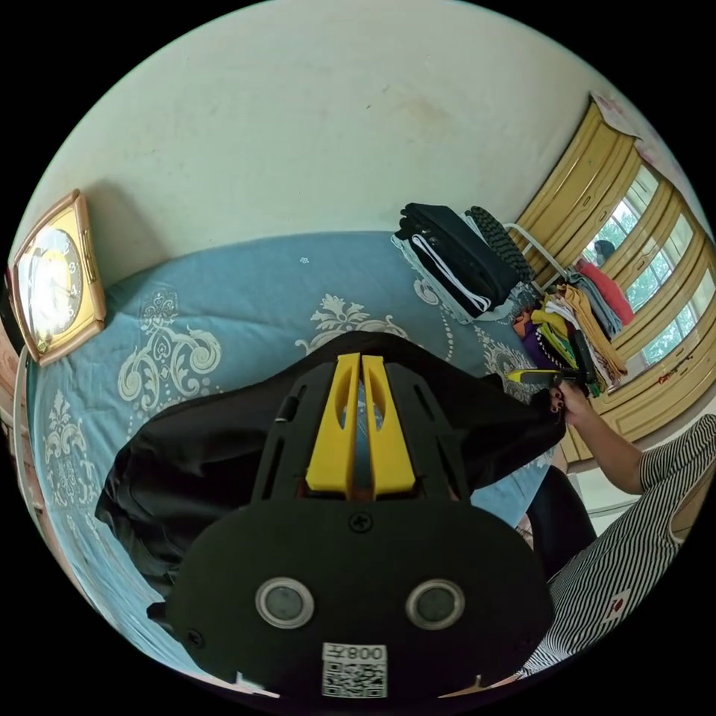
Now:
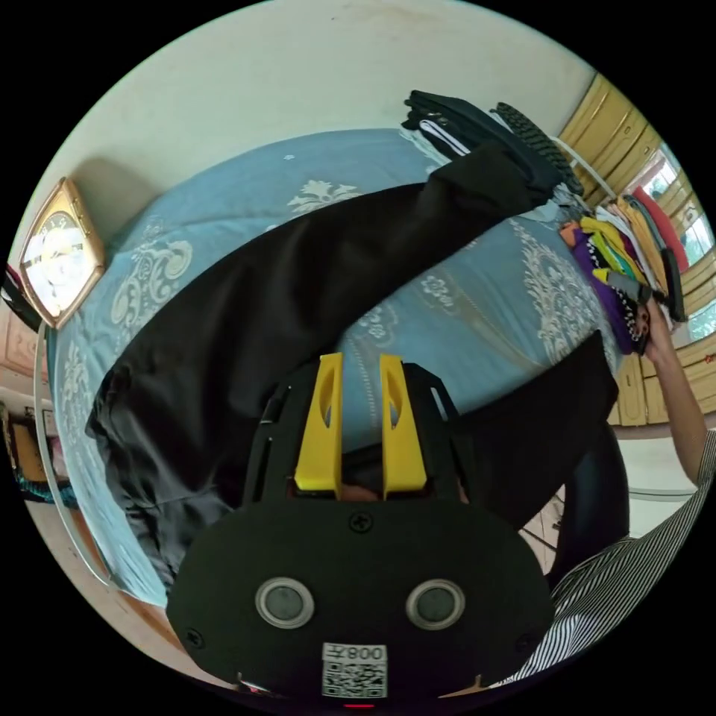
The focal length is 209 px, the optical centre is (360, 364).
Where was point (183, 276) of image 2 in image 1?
[214, 373]
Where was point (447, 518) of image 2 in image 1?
on the gripper
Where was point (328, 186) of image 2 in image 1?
[342, 303]
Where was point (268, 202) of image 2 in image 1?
[293, 312]
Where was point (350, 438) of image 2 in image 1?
hidden
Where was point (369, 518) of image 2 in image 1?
on the gripper
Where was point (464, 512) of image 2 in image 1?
on the gripper
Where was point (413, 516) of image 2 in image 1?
on the gripper
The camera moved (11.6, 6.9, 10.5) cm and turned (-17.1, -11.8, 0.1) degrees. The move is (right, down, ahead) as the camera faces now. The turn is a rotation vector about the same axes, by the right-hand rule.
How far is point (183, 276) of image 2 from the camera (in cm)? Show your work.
Same point in image 1: (214, 373)
Lens distortion: too large to triangulate
Estimated depth ≈ 27.4 cm
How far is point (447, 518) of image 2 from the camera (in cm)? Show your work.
Same point in image 1: it moves with the camera, so can't triangulate
Estimated depth ≈ 4.6 cm
